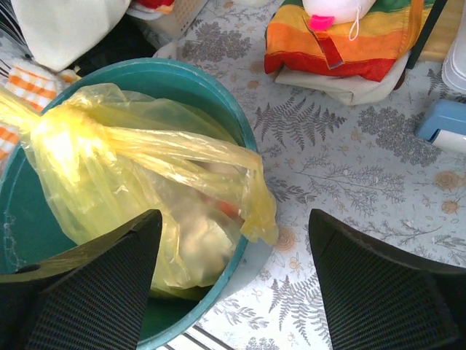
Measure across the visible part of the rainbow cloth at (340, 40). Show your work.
Real size ≈ 22.8 cm
Endpoints: (266, 40), (414, 40)
Apparent size = 414 - 266 = 148 px
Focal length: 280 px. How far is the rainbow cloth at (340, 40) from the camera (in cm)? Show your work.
Depth = focal length · real size / apparent size = 280 · 22.8 / 148 = 43.1 cm
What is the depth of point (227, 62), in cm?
57.1
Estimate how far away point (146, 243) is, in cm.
12.4
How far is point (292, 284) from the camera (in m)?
0.424
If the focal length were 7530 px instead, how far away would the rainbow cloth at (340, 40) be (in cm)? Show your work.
Depth = focal length · real size / apparent size = 7530 · 22.8 / 148 = 1160.0 cm
